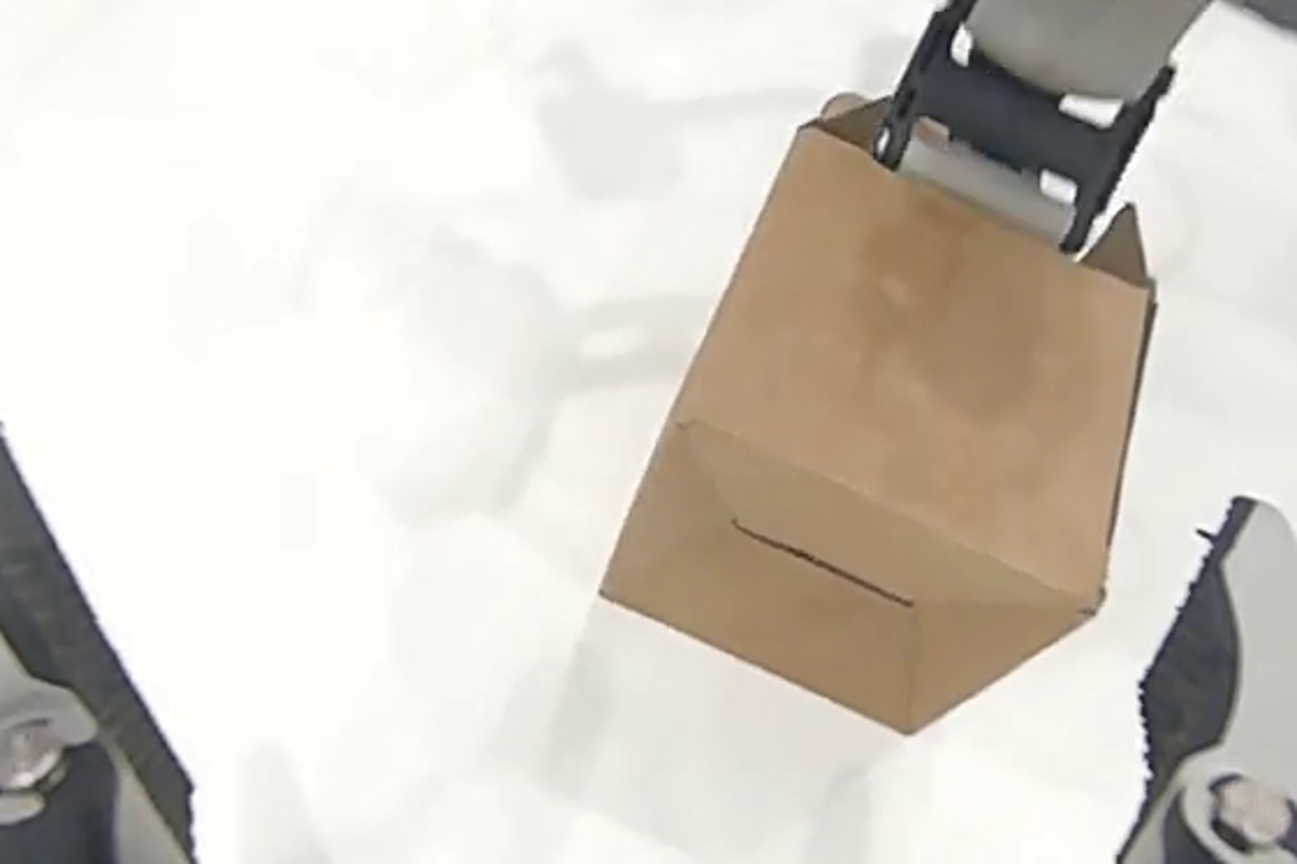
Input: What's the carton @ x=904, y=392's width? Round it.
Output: 3 inches
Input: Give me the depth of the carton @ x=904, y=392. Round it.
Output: 8 inches
